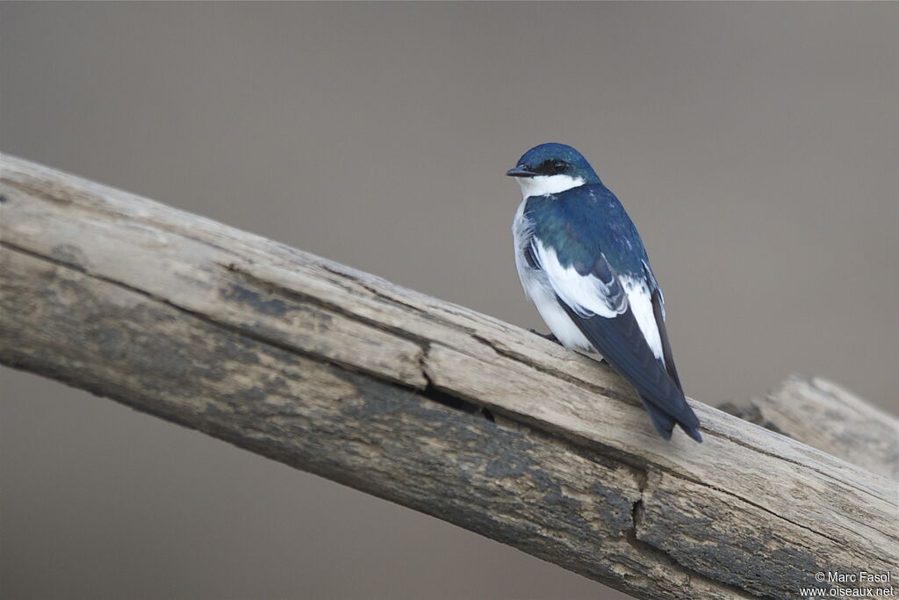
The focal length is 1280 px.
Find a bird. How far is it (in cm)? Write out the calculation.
Location: (595, 278)
Endpoints: (528, 151), (698, 440)
Size in the image = √((698 − 528)² + (440 − 151)²) = 335 px
True size ≈ 11.7 cm
Distance from the camera = focal length × true size ÷ size in the image = 1280 × 11.7 ÷ 335 = 44.7 cm
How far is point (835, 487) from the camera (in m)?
0.41
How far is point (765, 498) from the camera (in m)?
0.40
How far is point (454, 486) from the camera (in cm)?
39.0
